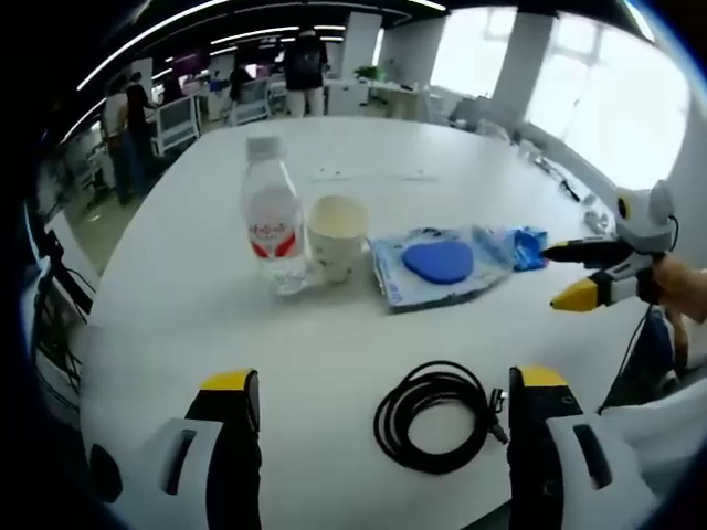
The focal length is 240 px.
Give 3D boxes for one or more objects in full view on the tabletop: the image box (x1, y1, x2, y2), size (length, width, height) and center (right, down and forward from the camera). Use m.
coiled black cable: [373, 361, 508, 475]; [0.125, 0.116, 0.015]; [0.080, 0.145, 0.173] m
paper cup: [307, 195, 368, 283]; [0.067, 0.060, 0.080]; [-0.019, -0.024, 0.269] m
blue wet wipes pack: [369, 225, 515, 312]; [0.241, 0.127, 0.027]; [0.141, -0.012, 0.309] m

